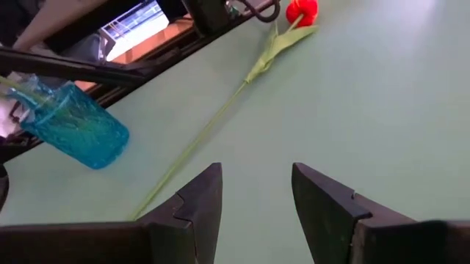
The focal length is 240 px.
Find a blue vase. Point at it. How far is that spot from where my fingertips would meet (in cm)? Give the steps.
Where the fingertips would meet: at (263, 172), depth: about 10.9 cm
Blue vase: at (77, 125), depth: about 23.4 cm
Ahead = object depth - fingertip depth = 23.4 - 10.9 = 12.5 cm
Right of the fingertips: about -17.1 cm
Down from the fingertips: about -2.5 cm
Total distance = sqrt(ahead^2 + right^2 + down^2) = sqrt(12.5^2 + (-17.1)^2 + (-2.5)^2) = 21.3 cm
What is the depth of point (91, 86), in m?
0.35
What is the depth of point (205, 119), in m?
0.25
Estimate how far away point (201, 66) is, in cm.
30.6
